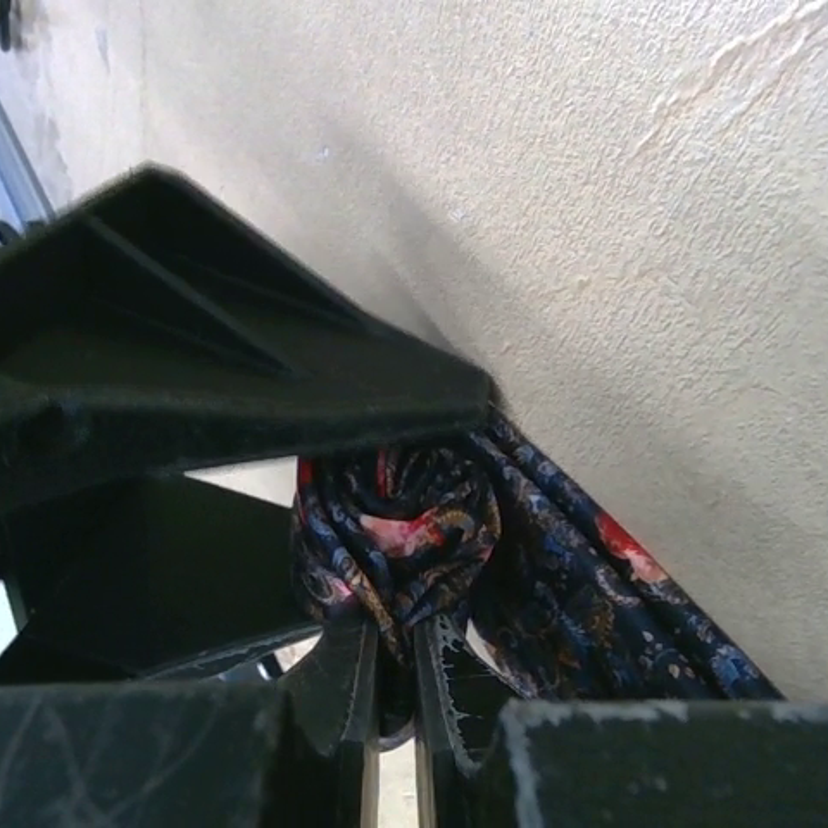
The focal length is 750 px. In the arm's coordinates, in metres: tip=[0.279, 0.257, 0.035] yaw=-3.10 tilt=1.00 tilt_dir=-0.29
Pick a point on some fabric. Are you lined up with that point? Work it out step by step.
Fabric: at (445, 526)
Spot straight below the gripper: (485, 569)
Gap right in the image ≈ 0.004 m
Gap up in the image ≈ 0.019 m
Image right, in the arm's axes = (cos(yaw), sin(yaw)) = (cos(-3.10), sin(-3.10)) = (-0.999, -0.042)
Image up, in the arm's axes = (-sin(yaw), cos(yaw)) = (0.042, -0.999)
Move = gap right × image right + gap up × image up = 0.004 × (-0.999, -0.042) + 0.019 × (0.042, -0.999) = (-0.003, -0.019) m
Target = tip + move = (0.279, 0.257) + (-0.003, -0.019) = (0.276, 0.238) m
Length of the move = √((-0.003)² + (-0.019)²) = 0.019 m
Lined up (within 0.02 m)? 0.019 < 0.02, so yes
